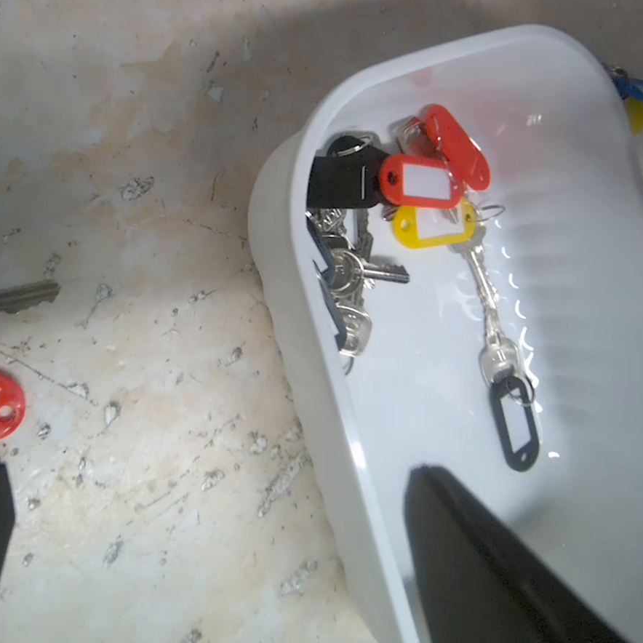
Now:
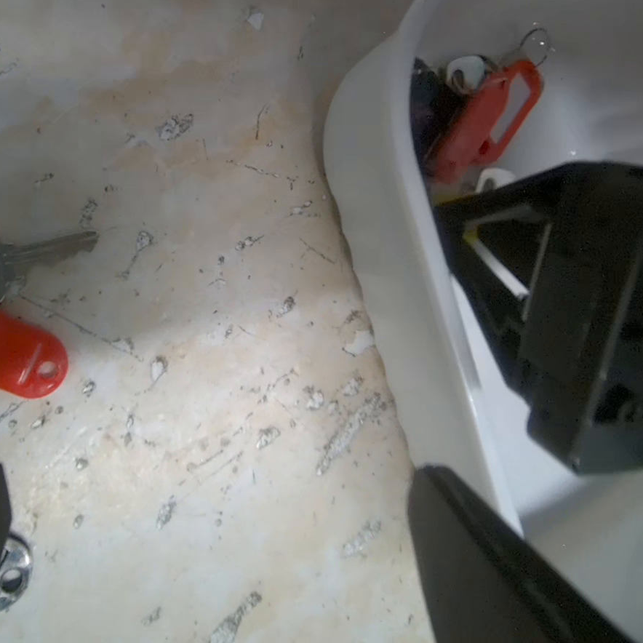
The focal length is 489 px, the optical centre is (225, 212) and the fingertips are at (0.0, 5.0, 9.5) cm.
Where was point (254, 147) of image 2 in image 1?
[210, 208]
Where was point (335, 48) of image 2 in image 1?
[286, 121]
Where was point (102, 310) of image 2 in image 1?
[60, 356]
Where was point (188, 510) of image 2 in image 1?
[134, 549]
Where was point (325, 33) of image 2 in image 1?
[278, 106]
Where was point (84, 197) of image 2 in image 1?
[49, 251]
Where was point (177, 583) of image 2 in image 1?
[120, 621]
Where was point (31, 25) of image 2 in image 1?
[6, 92]
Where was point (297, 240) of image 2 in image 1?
[247, 294]
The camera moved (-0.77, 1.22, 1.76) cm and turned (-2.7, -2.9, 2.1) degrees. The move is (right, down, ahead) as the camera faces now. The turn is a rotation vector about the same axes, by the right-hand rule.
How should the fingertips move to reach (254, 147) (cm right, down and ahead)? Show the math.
In image 1: (210, 208)
Lens distortion: small, but non-square pixels can throw off triangulation
Depth by eye ≈ 19.1 cm
Right of the camera ≈ 1.2 cm
Down from the camera ≈ -2.4 cm
From the fingertips = (right, down, depth) - fingertips = (1.2, -2.4, 19.1) - (0.0, 5.0, 9.5) = (1.2, -7.4, 9.6) cm
Would the fingertips close on that exact spot? no
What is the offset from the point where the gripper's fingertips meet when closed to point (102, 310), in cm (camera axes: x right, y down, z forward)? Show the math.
In image 1: (60, 356)
Lens distortion: small, but non-square pixels can throw off triangulation
Depth by eye ≈ 17.3 cm
Right of the camera ≈ -4.4 cm
Down from the camera ≈ 3.2 cm
From the fingertips = (right, down, depth) - fingertips = (-4.4, 3.2, 17.3) - (0.0, 5.0, 9.5) = (-4.4, -1.8, 7.8) cm
Would the fingertips close on that exact spot? no
